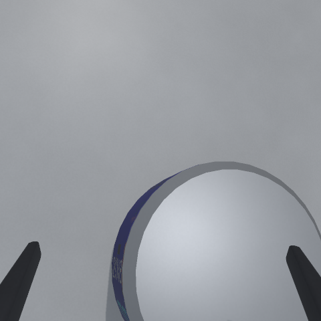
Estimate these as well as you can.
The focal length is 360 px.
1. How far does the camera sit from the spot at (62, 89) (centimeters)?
16.3 cm
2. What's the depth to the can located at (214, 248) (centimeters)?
13.2 cm
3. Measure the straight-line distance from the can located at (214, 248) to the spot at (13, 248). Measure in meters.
0.081 m
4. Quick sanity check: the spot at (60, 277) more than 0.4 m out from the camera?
no
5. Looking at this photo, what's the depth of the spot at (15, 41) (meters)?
0.161 m
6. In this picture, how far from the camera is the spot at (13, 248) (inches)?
5.7 in
